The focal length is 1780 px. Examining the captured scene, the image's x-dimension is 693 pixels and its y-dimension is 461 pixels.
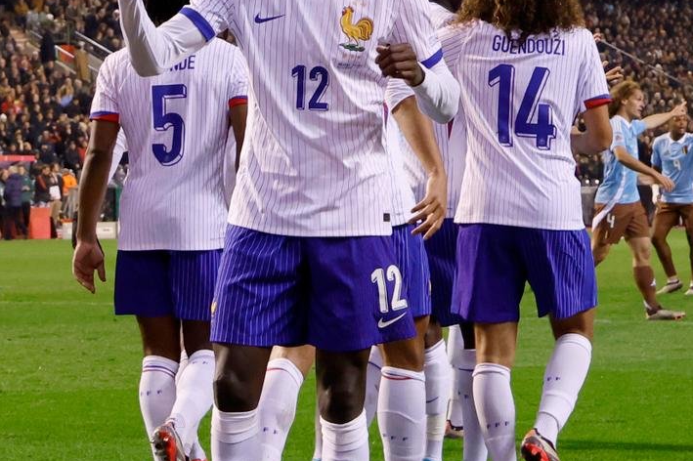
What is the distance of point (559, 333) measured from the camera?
23.0 feet

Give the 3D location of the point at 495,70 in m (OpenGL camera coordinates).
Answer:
(0.57, 0.62, -6.86)

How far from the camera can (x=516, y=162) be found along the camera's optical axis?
6.82 meters

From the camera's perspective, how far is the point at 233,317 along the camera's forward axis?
5141mm

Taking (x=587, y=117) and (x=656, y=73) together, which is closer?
(x=587, y=117)

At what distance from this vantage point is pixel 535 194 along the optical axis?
679cm

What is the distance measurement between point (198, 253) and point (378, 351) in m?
0.84

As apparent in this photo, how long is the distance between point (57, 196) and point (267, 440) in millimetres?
31333

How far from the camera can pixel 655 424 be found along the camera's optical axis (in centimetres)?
951

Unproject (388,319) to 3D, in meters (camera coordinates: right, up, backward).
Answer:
(0.12, -0.26, -5.23)

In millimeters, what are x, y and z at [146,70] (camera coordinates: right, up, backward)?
(-552, 441, -4919)

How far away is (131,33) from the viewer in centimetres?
477

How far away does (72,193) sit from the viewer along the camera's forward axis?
125 ft

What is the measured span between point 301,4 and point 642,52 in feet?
157

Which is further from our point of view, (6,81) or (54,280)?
(6,81)

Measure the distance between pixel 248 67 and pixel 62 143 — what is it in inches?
1322

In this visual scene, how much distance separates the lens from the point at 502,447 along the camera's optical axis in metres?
6.75

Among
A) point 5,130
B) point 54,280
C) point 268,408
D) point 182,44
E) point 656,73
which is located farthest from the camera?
point 656,73

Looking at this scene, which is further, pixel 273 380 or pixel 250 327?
pixel 273 380

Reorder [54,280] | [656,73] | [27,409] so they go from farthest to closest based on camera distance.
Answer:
[656,73] > [54,280] > [27,409]

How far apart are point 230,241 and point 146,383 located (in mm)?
2105

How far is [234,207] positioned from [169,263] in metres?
1.94

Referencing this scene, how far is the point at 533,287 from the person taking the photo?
6736 mm
